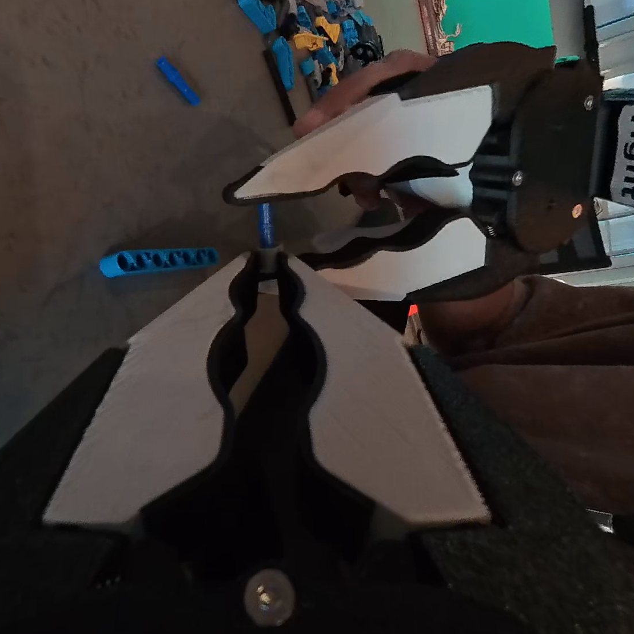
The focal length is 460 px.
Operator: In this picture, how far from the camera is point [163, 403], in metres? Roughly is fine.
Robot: Depth: 0.08 metres.
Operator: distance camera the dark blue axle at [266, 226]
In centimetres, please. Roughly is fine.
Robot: It's about 15 centimetres away.
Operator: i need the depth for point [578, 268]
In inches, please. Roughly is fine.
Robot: 52 inches or so.
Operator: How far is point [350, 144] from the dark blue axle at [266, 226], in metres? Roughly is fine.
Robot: Approximately 0.04 metres.
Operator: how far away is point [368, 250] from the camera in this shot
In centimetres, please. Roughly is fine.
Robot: Looks like 17 centimetres.
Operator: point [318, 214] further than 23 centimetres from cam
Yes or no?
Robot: yes
